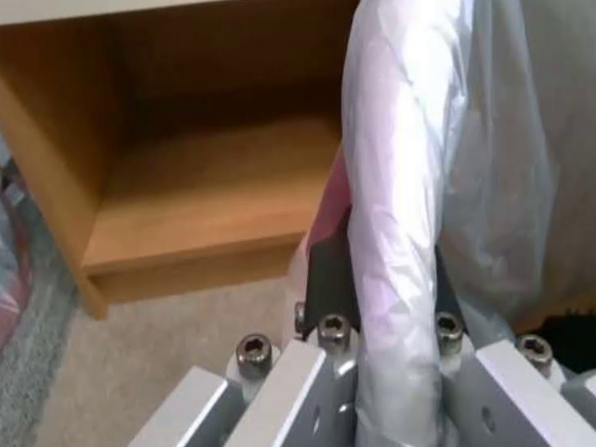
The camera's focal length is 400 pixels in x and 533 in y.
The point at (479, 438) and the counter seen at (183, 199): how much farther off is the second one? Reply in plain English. Taking the point at (479, 438) as the reference, the counter seen at (183, 199) is farther away by 452 mm.
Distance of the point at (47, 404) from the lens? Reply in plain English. The camera is separated from the point at (47, 404) by 465 mm.
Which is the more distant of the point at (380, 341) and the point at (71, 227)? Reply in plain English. Of the two, the point at (380, 341) and the point at (71, 227), the farther is the point at (71, 227).
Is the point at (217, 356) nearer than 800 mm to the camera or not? Yep.
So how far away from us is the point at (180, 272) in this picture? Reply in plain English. The distance from the camera to the point at (180, 272) is 512 mm.
